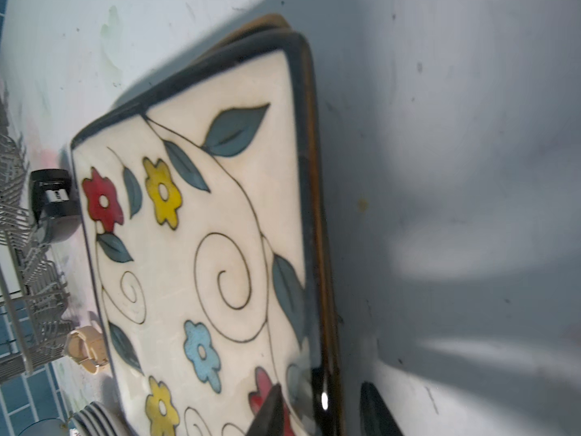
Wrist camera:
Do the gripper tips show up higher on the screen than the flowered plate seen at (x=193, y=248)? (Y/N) N
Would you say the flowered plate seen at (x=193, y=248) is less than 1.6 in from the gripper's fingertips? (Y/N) N
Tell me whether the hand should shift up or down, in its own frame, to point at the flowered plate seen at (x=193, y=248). up
